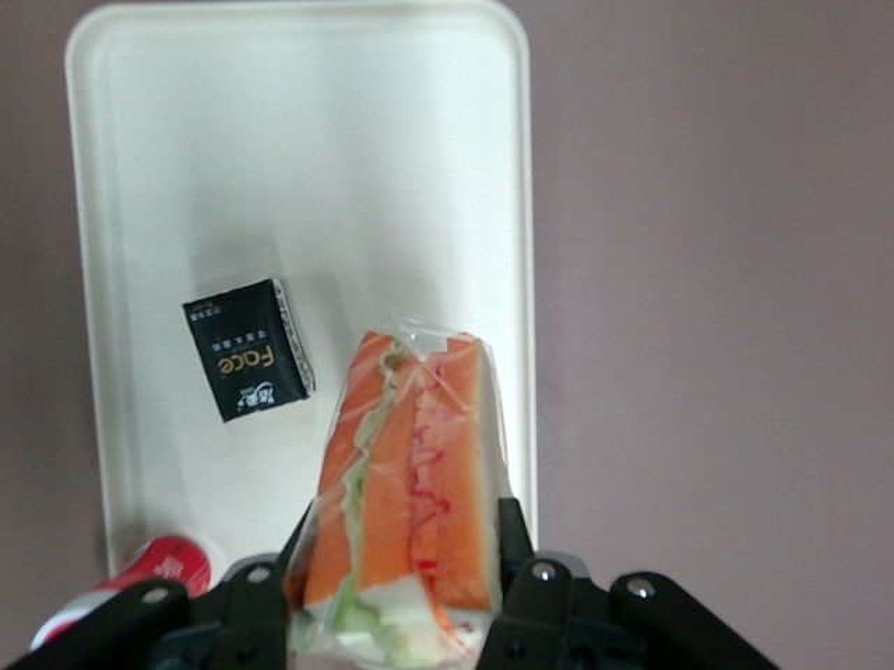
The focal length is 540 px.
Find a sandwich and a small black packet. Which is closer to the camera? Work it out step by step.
Sandwich: at (409, 476), depth ≈ 12.7 cm
Small black packet: at (250, 351), depth ≈ 30.6 cm
Comparison: 12.7 < 30.6
Answer: sandwich
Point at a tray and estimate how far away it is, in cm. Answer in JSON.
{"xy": [309, 168], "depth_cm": 32.3}
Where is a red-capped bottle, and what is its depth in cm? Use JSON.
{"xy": [162, 566], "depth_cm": 31.4}
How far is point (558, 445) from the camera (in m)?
0.343
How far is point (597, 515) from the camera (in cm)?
34.7
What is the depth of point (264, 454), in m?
0.337
